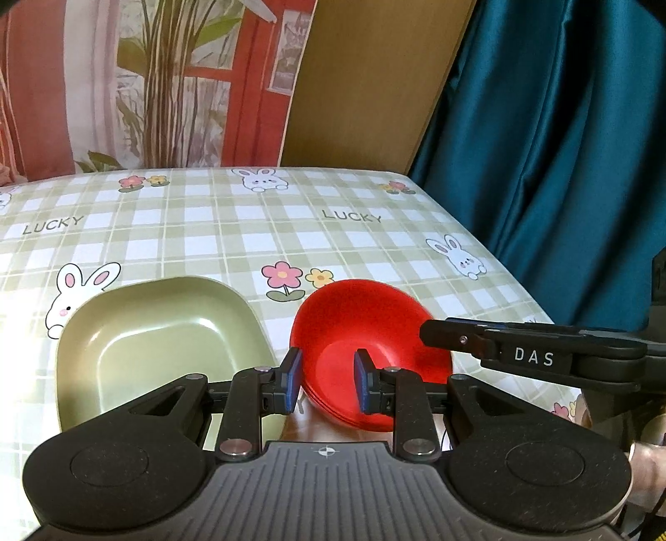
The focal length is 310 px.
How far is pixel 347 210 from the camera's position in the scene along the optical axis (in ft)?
1.363

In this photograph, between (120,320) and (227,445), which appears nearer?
(227,445)

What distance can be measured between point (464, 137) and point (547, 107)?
0.586 feet

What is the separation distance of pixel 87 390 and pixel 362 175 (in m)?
0.509

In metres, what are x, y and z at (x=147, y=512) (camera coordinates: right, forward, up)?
(-0.031, 0.037, -0.041)

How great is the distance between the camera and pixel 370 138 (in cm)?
53.5

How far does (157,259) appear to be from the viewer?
266 mm

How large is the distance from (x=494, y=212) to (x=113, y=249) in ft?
1.965

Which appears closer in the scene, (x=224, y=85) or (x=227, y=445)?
(x=227, y=445)

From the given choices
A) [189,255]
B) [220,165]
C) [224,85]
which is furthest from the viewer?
[220,165]

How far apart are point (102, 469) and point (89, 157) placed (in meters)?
0.514

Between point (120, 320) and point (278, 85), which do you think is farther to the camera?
point (278, 85)

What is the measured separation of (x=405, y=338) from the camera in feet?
0.648

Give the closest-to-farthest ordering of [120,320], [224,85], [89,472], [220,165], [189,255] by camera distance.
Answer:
[89,472] < [120,320] < [189,255] < [224,85] < [220,165]

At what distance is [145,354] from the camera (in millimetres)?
187

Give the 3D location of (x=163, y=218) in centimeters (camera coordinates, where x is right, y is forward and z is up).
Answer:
(-18.0, 31.0, 7.0)

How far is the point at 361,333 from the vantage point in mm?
201

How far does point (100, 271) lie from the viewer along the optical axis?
235 millimetres

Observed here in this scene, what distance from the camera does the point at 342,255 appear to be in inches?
13.46

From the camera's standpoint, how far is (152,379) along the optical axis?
0.582 feet

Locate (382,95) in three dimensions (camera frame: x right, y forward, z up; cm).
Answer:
(9.7, 47.4, 32.4)

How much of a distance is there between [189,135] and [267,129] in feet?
0.404

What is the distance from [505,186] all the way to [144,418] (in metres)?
0.603
